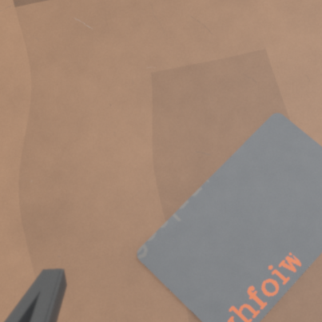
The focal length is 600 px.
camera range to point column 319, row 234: 234 millimetres
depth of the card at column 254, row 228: 238 millimetres
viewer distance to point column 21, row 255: 247 millimetres
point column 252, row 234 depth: 237 millimetres
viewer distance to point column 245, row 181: 245 millimetres
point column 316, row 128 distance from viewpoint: 250 millimetres
